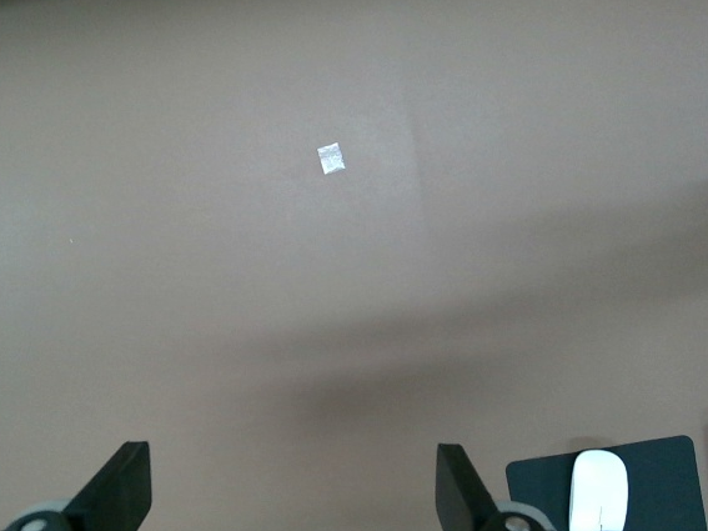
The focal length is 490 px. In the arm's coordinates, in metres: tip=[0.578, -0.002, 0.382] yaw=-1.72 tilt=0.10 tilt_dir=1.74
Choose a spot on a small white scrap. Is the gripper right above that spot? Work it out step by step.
Small white scrap: at (330, 154)
Where the gripper would land: (349, 284)
Gap right in the picture ≈ -0.018 m
Gap up in the picture ≈ 0.146 m
Picture right, in the arm's axes = (cos(yaw), sin(yaw)) = (cos(-1.72), sin(-1.72)) = (-0.149, -0.989)
Picture up, in the arm's axes = (-sin(yaw), cos(yaw)) = (0.989, -0.149)
Move = gap right × picture right + gap up × picture up = -0.018 × (-0.149, -0.989) + 0.146 × (0.989, -0.149) = (0.147, -0.004) m
Goal = tip + move = (0.578, -0.002) + (0.147, -0.004) = (0.725, -0.006) m
Distance to move = √(0.147² + (-0.004)²) = 0.147 m
Lined up (within 0.02 m)? 0.147 ≥ 0.02, so no
